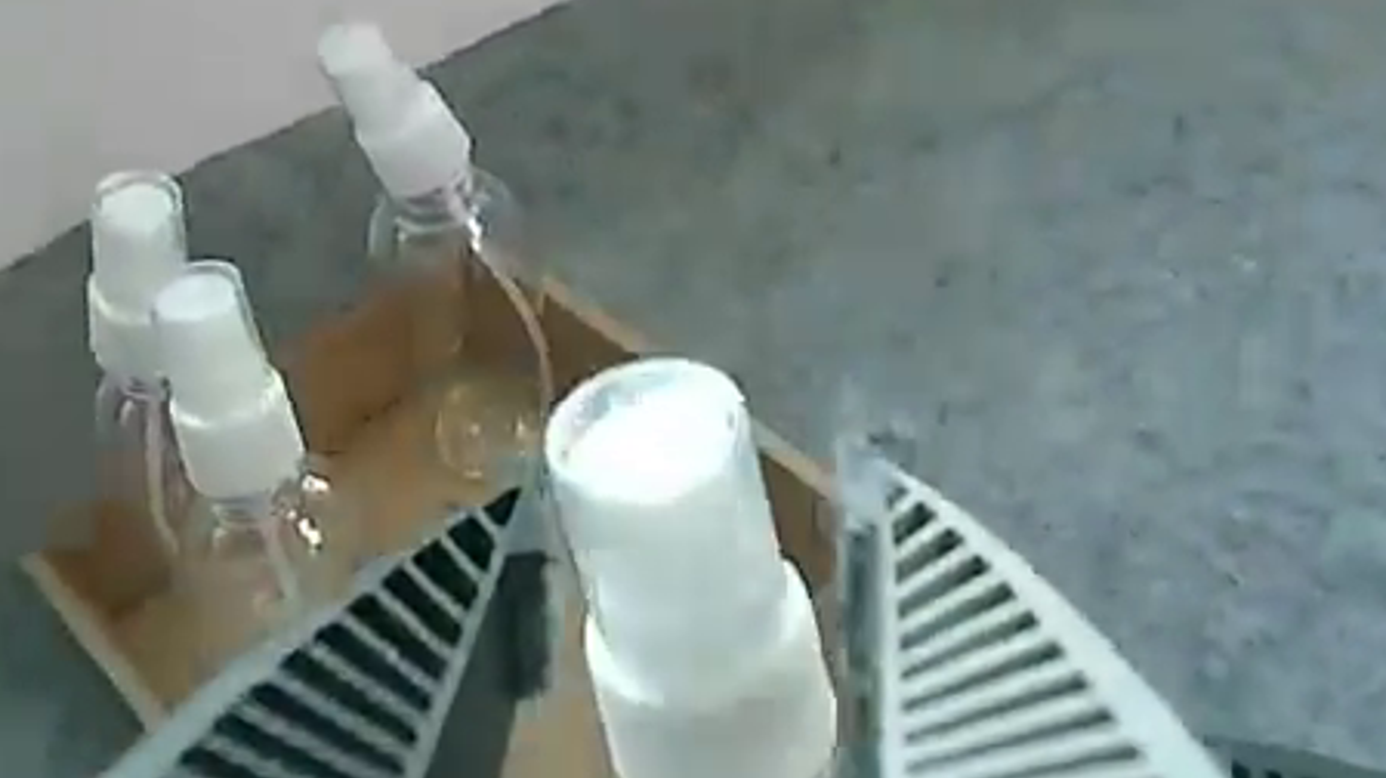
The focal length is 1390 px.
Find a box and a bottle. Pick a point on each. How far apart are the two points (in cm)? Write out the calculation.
Box: at (106, 581), depth ~ 37.1 cm
Bottle: at (449, 233), depth ~ 34.2 cm
Difference across the image ~ 13.1 cm
Depth difference = 37.1 - 34.2 = 2.9 cm
Straight-line distance = sqrt(difference across the image**2 + depth difference**2) = sqrt(13.1**2 + 2.9**2) = 13.4 cm
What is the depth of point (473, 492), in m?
0.397
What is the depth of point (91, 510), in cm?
35.8
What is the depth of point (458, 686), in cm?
10.7
